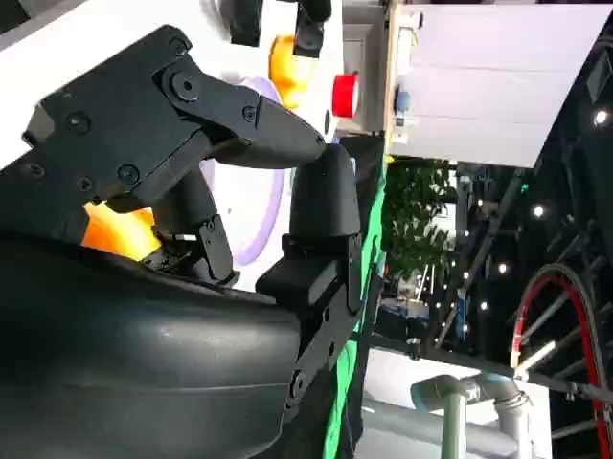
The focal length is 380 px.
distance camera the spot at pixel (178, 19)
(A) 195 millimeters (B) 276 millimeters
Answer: (B)
